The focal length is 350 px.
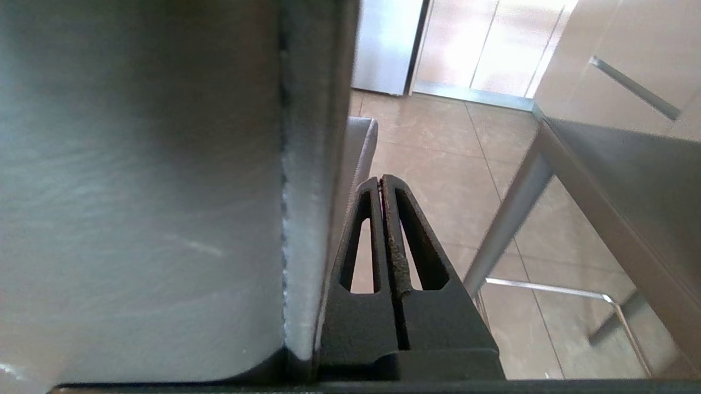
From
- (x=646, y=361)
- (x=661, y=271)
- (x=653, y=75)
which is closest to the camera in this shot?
(x=661, y=271)

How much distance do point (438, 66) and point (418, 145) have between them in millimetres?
644

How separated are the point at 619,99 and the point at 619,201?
128.0 cm

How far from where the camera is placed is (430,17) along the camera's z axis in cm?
185.8

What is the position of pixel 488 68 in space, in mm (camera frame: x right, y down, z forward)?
(757, -734, 1967)

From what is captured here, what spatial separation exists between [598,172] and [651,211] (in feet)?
0.246

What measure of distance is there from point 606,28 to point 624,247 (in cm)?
159.9

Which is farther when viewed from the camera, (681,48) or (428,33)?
(428,33)

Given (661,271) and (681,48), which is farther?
(681,48)

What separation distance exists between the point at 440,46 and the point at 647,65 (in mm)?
971

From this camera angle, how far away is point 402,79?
196.2 cm

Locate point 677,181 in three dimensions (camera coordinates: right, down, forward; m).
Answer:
(0.393, -0.021, 0.424)

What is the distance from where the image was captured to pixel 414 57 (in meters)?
1.881

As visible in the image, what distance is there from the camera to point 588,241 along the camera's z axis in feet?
4.117

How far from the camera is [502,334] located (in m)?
0.909

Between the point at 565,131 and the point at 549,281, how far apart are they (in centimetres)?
73.8

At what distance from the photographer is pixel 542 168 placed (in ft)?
1.820

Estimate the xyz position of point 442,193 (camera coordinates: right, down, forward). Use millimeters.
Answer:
(346, -21, 1383)

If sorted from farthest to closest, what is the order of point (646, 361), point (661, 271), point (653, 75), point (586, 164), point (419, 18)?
point (419, 18) → point (653, 75) → point (646, 361) → point (586, 164) → point (661, 271)

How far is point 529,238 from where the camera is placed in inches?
48.40

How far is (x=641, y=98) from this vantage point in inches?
48.74

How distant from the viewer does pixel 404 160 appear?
5.045 feet
